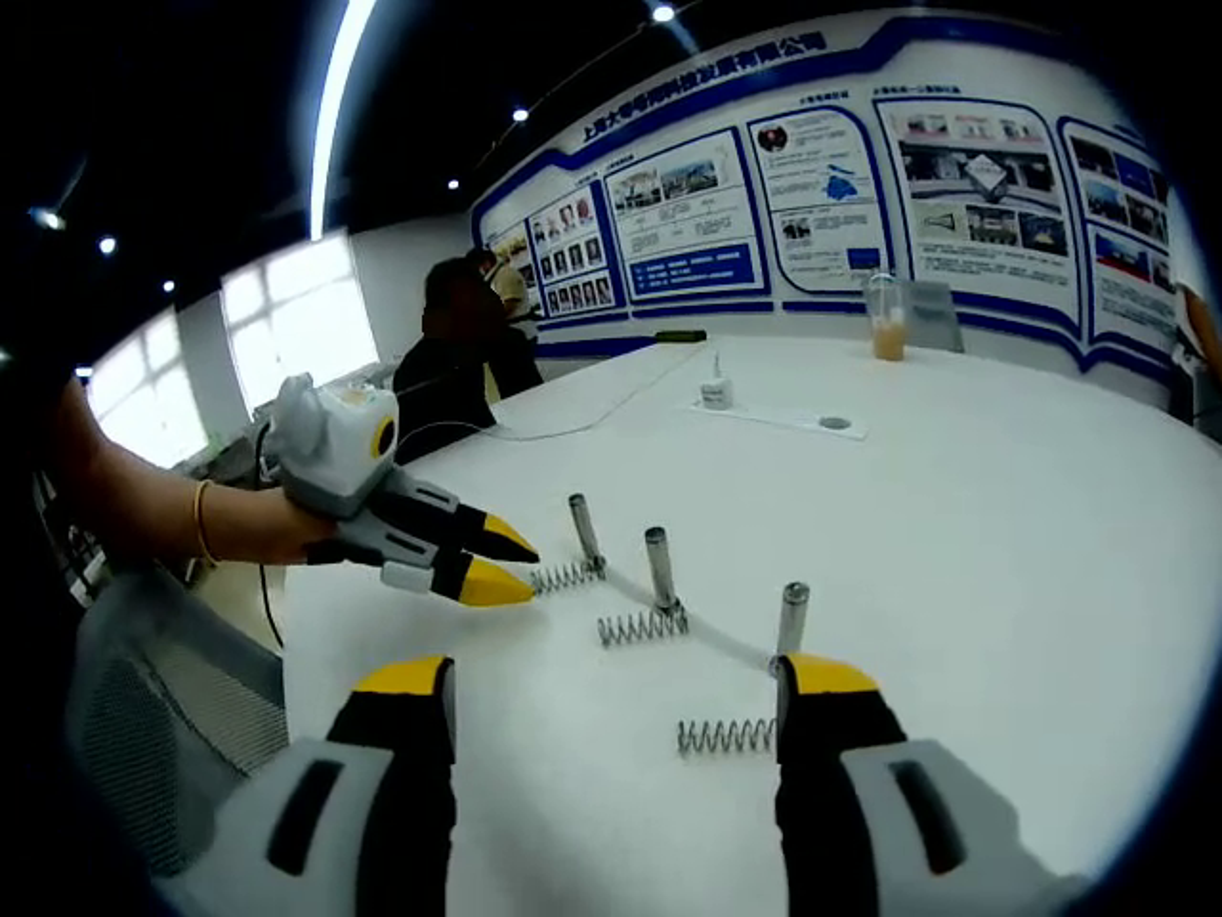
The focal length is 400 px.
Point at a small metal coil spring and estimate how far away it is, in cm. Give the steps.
Location: (652, 625)
Edge pixels: (598, 633), (687, 619)
Apparent size = √((687 − 598)² + (633 − 619)²) = 90 px
Actual size ≈ 5.3 cm
Depth = focal length × actual size ÷ apparent size = 400 × 5.3 ÷ 90 = 23.6 cm
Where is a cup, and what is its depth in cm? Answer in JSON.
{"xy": [884, 291], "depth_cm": 58.8}
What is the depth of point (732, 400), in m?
0.542
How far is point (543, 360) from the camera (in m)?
4.228
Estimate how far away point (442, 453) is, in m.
0.623
